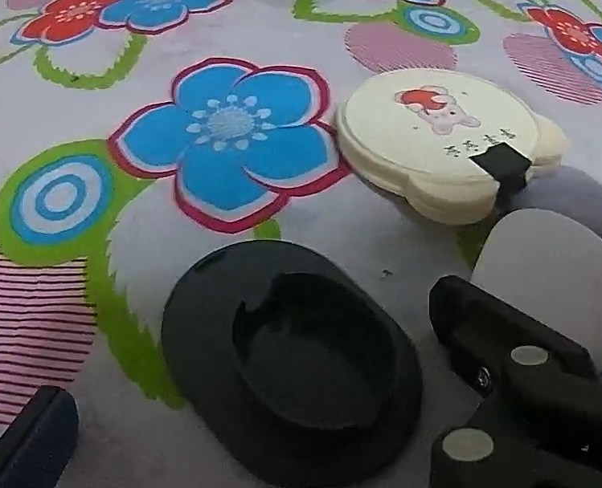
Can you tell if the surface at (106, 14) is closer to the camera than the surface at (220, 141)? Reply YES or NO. NO
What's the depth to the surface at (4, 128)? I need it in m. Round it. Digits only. 0.17
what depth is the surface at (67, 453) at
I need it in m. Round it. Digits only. 0.10
